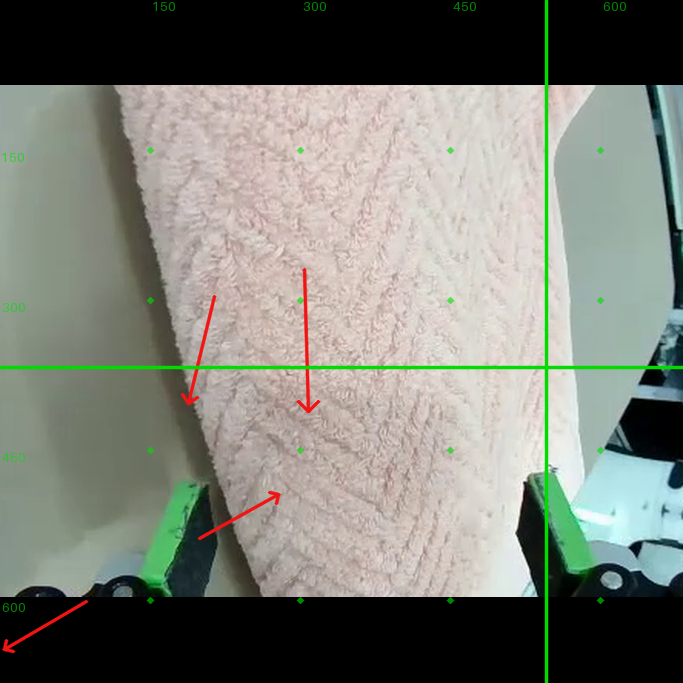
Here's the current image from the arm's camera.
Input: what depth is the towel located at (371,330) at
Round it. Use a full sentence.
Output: The photo places the towel located at (371,330) at a depth of 14 centimetres.
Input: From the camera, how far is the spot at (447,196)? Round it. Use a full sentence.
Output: Measured from the camera, the spot at (447,196) is 15 centimetres away.
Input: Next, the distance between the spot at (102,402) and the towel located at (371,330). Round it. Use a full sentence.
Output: distance from the spot at (102,402) to the towel located at (371,330) is roughly 8 centimetres
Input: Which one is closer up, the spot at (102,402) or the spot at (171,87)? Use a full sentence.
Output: Between the spot at (102,402) and the spot at (171,87), the lens is nearest to the spot at (171,87).
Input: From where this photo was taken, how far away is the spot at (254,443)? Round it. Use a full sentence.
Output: The spot at (254,443) has a depth from the camera of 14 centimetres.
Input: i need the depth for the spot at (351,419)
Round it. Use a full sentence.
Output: The camera's distance to the spot at (351,419) comes out to 14 centimetres.
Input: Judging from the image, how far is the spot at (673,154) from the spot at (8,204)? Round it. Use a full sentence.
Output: The distance of the spot at (673,154) from the spot at (8,204) is about 162 centimetres.
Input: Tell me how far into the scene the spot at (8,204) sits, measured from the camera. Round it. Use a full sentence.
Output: The spot at (8,204) appears at a camera distance of 13 centimetres.
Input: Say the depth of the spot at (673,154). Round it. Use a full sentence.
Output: Looking through the camera, the spot at (673,154) is about 130 centimetres away.
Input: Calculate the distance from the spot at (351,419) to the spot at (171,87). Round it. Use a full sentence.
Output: The Euclidean distance from the spot at (351,419) to the spot at (171,87) measures 9 centimetres.
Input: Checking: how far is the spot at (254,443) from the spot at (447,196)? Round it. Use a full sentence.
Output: The distance of the spot at (254,443) from the spot at (447,196) is about 8 centimetres.
